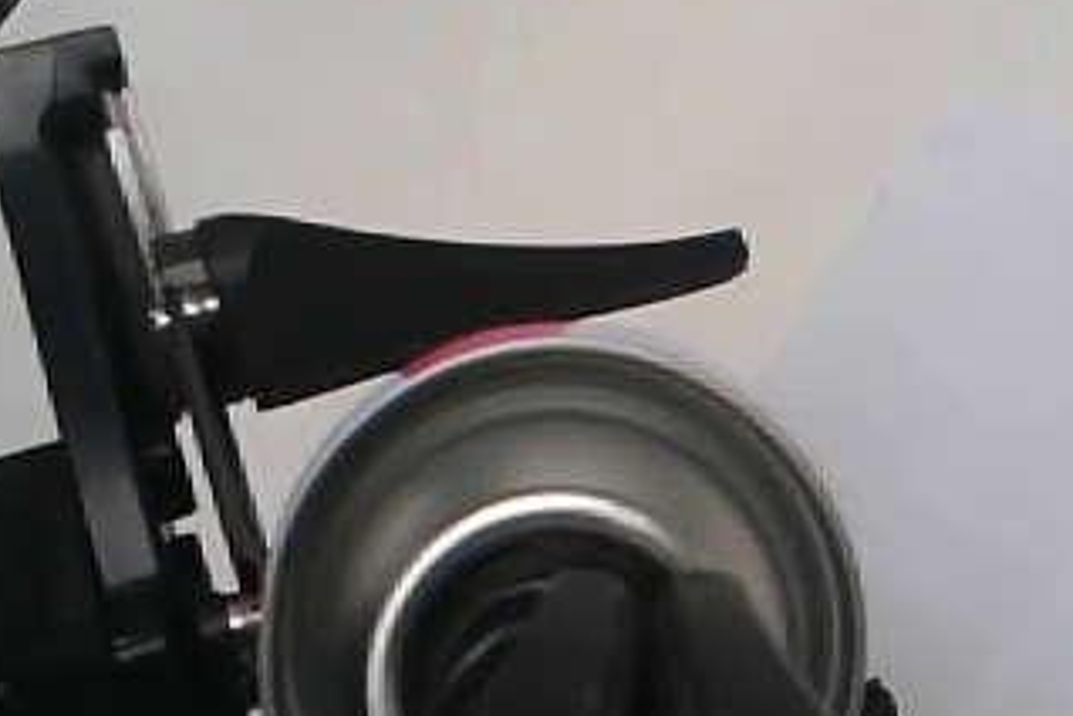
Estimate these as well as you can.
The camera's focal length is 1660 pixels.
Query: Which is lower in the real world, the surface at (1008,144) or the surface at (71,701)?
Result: the surface at (1008,144)
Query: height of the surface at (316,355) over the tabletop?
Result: 126 millimeters
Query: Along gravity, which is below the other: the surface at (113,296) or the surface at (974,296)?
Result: the surface at (974,296)
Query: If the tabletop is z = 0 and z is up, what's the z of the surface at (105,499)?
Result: 142 millimeters
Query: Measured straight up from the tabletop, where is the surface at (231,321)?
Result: 137 millimeters
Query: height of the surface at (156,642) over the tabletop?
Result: 132 millimeters
